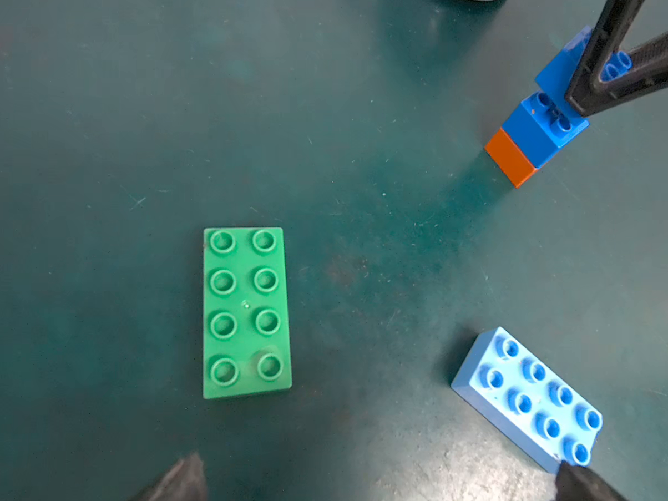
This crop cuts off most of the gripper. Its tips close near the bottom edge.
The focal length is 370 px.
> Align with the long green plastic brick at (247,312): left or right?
left
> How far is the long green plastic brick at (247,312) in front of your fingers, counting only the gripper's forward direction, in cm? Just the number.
6.2
